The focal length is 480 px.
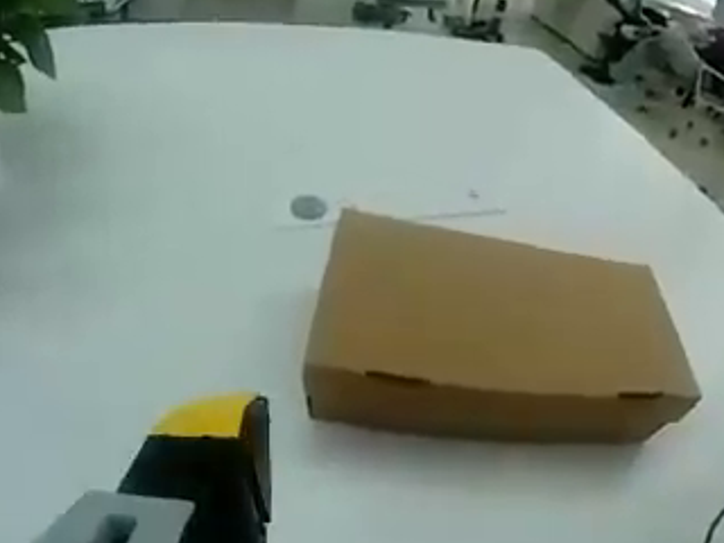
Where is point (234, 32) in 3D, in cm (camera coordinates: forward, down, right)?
(85.5, -44.6, -28.6)

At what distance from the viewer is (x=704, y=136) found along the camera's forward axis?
271.9 cm

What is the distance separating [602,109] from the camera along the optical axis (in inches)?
34.75

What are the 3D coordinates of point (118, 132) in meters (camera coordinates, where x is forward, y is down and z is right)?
(0.581, -0.165, -0.349)

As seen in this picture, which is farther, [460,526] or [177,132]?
[177,132]

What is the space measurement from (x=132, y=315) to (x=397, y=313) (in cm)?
25.1

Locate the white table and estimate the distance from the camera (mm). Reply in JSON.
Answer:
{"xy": [186, 141], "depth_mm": 591}

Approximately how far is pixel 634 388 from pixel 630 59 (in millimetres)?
3837

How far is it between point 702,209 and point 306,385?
2.387ft

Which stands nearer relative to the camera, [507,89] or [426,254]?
[426,254]

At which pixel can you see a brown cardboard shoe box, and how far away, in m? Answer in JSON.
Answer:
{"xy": [496, 329], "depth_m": 0.334}

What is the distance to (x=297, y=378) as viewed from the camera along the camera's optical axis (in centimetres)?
39.2

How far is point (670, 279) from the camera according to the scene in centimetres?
53.0

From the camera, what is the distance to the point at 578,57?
141.52 inches

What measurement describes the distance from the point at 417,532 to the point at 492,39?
12.025 ft

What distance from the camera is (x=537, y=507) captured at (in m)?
0.328

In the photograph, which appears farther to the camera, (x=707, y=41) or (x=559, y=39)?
(x=559, y=39)

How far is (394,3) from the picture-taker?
2226 mm

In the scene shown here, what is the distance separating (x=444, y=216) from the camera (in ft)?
1.841
